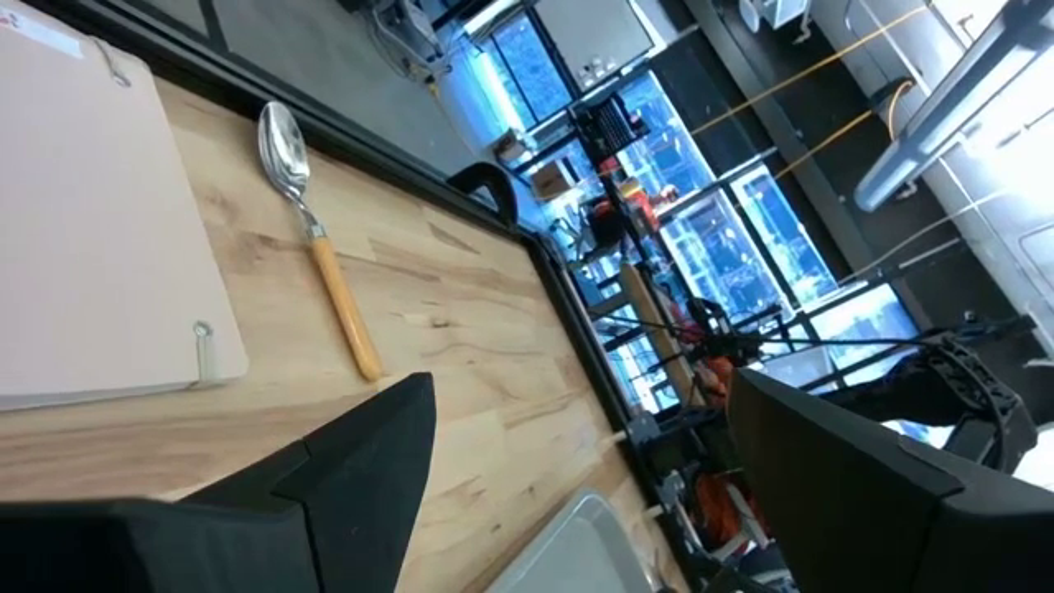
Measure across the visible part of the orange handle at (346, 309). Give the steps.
Physical size: about 9.9 cm
Endpoints: (316, 237), (376, 380)
Apparent size = sqrt((376 - 316)^2 + (380 - 237)^2) = 155 px
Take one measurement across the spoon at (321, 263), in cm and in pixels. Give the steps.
Physical size: about 17.6 cm
Endpoints: (266, 103), (356, 363)
Apparent size = sqrt((356 - 266)^2 + (363 - 103)^2) = 275 px
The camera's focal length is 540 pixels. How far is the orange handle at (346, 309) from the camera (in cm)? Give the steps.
Distance = focal length * physical size / apparent size = 540 * 9.9 / 155 = 34.5 cm
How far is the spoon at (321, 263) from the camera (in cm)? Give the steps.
Distance = focal length * physical size / apparent size = 540 * 17.6 / 275 = 34.6 cm
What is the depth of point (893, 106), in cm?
391.7
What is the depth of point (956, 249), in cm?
398.4
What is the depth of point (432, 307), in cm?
45.3
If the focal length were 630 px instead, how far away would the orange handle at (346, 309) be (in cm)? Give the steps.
Distance = focal length * physical size / apparent size = 630 * 9.9 / 155 = 40.2 cm
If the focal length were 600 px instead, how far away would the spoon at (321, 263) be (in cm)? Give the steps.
Distance = focal length * physical size / apparent size = 600 * 17.6 / 275 = 38.4 cm
